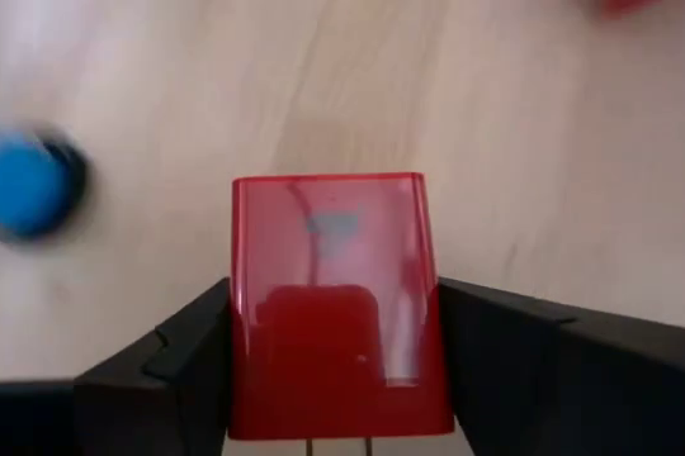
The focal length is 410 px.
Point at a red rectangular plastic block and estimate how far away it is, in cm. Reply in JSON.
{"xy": [340, 371], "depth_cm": 8.2}
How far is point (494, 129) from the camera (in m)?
0.149
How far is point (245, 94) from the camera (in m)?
0.170
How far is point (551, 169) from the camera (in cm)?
14.2
